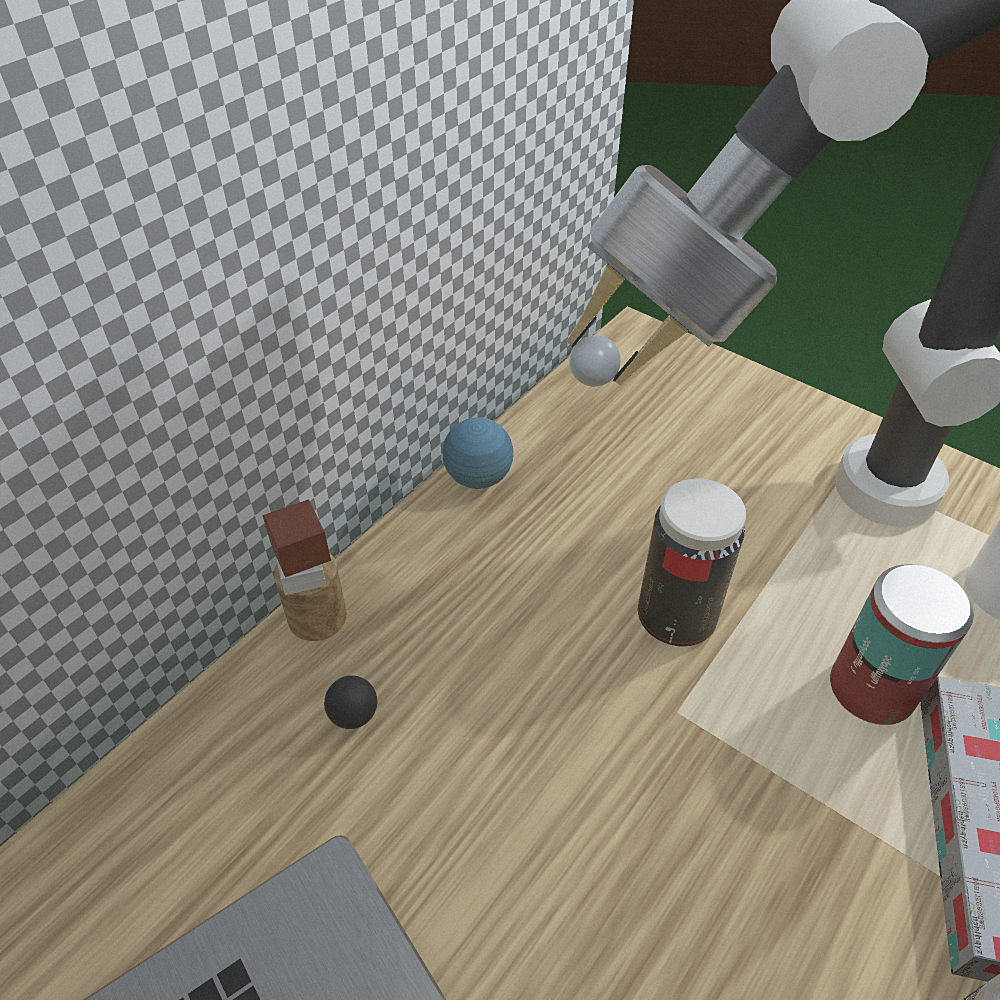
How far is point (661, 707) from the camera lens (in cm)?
70.1

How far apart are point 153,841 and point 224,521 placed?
240mm

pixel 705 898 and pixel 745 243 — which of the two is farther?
pixel 745 243

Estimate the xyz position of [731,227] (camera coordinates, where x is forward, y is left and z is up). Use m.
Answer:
(0.612, -0.157, 0.185)

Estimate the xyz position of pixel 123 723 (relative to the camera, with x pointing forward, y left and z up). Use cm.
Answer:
(73.6, 30.8, -18.3)

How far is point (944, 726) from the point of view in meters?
0.648

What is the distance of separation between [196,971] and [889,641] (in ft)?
1.648

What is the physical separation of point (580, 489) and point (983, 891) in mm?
449

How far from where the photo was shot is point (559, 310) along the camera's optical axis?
101.0 cm

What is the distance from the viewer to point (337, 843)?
0.618 meters

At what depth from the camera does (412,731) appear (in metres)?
0.688

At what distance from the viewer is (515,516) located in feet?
2.737

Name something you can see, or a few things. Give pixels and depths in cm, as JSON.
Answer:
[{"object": "ball", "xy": [477, 453], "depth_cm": 80.9}]

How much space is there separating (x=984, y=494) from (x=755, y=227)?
2043 mm

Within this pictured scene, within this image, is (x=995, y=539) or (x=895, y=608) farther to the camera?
(x=995, y=539)

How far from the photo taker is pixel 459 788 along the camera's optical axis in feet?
2.155

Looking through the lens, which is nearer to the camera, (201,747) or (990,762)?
(990,762)

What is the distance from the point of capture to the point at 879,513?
2.673 feet
